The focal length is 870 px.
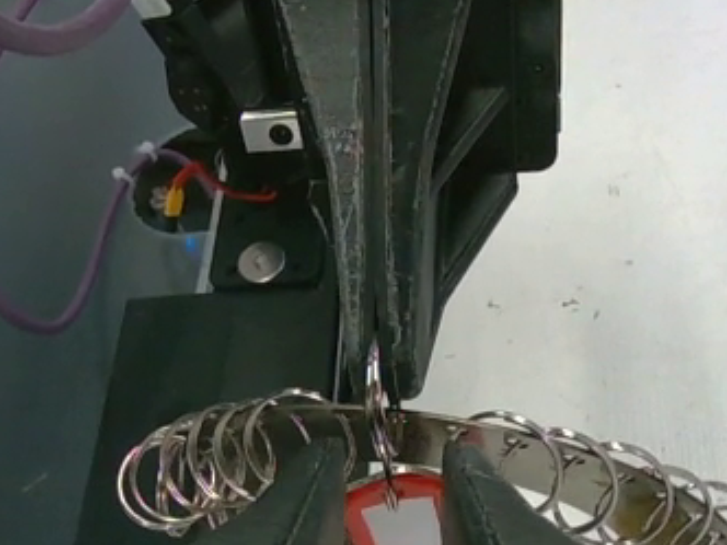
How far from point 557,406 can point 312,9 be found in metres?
0.320

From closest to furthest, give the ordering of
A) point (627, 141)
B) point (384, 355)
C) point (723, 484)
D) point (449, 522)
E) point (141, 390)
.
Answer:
1. point (449, 522)
2. point (384, 355)
3. point (723, 484)
4. point (141, 390)
5. point (627, 141)

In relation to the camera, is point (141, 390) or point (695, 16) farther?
point (695, 16)

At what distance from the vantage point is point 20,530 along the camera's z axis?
467mm

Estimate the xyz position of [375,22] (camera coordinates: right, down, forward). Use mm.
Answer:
(2, -45, 161)

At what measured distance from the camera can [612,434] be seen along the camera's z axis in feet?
1.392

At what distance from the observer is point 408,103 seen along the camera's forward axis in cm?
15.7

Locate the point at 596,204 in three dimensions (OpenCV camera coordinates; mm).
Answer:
(138, -40, 508)

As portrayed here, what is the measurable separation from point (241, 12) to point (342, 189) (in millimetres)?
320

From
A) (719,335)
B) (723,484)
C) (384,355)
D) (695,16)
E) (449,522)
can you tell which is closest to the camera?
(449,522)

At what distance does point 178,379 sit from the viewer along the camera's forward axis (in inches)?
19.56

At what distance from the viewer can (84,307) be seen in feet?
1.804

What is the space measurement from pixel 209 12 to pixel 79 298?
0.671 ft

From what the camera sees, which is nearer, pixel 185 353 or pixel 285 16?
pixel 285 16

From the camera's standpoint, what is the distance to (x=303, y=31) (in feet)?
0.535

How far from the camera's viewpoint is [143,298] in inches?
21.12

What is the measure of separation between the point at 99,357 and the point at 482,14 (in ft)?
1.306

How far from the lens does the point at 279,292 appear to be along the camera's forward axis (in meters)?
0.516

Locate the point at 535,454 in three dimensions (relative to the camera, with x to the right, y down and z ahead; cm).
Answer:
(3.4, 3.6, 16.5)

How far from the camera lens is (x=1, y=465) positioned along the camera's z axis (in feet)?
1.625

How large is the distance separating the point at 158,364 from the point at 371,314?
376 millimetres

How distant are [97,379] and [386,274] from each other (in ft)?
1.319

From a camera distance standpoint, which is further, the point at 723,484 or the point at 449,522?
the point at 723,484
